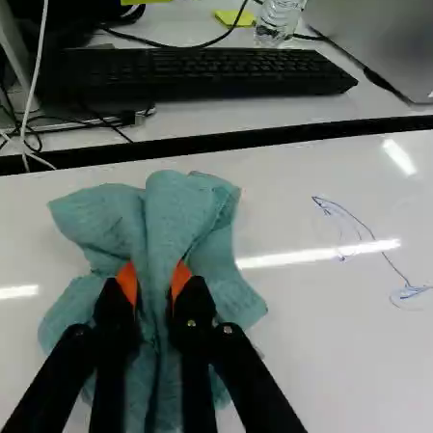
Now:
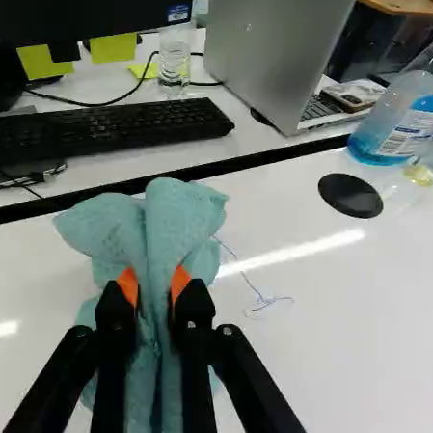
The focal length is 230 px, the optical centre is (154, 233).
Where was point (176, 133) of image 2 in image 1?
[288, 83]
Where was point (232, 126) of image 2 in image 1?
[355, 83]
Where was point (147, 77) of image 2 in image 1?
[239, 24]
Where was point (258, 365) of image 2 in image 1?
on the gripper
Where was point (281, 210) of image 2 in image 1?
[416, 186]
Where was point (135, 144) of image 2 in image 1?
[237, 92]
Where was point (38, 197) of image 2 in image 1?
[127, 140]
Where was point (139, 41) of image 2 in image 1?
out of view
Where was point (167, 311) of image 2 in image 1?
moved
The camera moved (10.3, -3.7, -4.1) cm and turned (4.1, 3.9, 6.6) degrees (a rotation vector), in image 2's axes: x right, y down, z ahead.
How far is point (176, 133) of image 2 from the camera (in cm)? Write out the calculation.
Match in image 1: (288, 83)
Lens distortion: small
Corrected for the turn = (288, 83) rotated by (-4.1, -3.9, -6.6) degrees = (247, 98)
Parallax in x = 247 − 176 = 71 px
Pixels from centre = 247 − 154 = 93 px
Depth = (focal length × move right − pixels from centre × move ahead) ÷ parallax = (230 × 10.3 − 93 × (-4.1)) ÷ 71 = (2369 − (-381.3)) ÷ 71 = 2750.3 ÷ 71 = 38.7 cm
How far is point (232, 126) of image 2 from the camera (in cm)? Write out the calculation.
Match in image 1: (355, 83)
Lens distortion: too large to triangulate
Depth by eye ≈ 39.5 cm
